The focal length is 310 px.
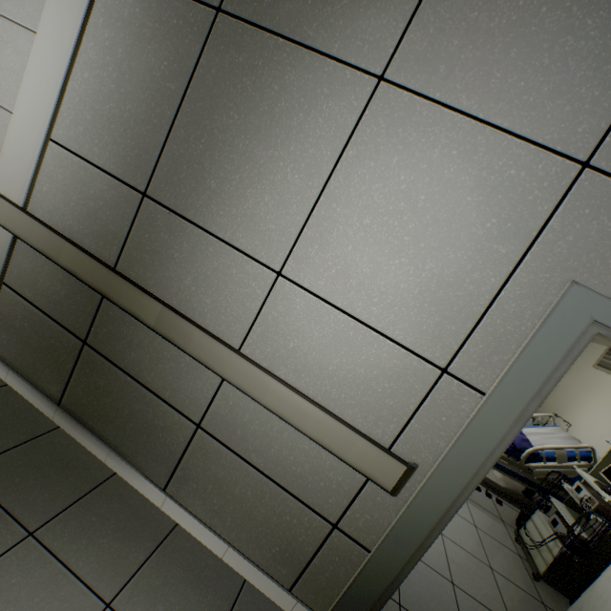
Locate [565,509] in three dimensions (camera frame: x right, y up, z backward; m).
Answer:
(2.74, -2.15, -3.22)

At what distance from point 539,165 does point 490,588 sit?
334 cm

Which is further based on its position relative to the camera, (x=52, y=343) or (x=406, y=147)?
(x=52, y=343)

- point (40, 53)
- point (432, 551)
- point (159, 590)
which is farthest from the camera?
point (432, 551)

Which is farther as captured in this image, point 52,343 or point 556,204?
point 52,343

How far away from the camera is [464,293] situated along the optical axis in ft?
4.47

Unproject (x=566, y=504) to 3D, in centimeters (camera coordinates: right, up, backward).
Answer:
(285, -217, -333)

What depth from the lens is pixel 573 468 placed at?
127 inches

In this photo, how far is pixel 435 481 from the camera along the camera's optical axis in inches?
56.1

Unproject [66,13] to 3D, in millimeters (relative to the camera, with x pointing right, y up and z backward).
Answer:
(-1355, 1653, -1731)

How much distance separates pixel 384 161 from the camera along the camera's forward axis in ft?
4.60

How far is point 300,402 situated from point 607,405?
5101 millimetres

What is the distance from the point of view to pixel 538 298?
129cm

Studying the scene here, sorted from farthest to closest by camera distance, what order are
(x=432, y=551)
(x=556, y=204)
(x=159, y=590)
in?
1. (x=432, y=551)
2. (x=159, y=590)
3. (x=556, y=204)

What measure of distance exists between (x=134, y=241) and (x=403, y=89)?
1.60 metres

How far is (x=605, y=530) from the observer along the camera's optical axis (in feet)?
8.98

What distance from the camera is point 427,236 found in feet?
4.53

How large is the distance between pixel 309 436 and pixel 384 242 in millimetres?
1019

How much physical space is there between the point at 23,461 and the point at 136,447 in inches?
22.1

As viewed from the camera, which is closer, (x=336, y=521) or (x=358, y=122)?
(x=358, y=122)

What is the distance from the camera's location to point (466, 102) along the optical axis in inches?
51.3

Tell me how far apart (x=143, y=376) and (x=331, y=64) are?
6.37 feet

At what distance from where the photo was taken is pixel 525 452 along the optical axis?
3.53 metres
